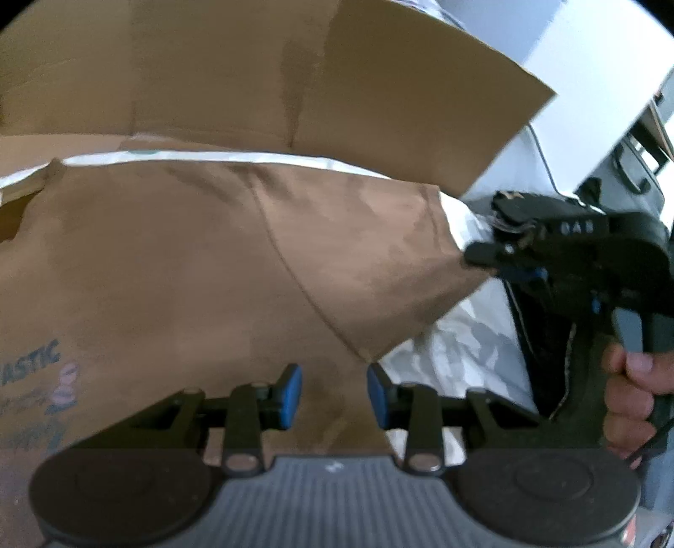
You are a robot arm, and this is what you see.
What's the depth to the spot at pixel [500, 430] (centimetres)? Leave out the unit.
6.7
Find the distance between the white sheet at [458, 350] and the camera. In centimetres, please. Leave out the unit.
24.7
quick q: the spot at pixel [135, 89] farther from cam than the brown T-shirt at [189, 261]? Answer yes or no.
yes
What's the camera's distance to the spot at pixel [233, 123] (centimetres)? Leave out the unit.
29.9
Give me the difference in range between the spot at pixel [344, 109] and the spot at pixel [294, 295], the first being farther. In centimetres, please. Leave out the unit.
5.7
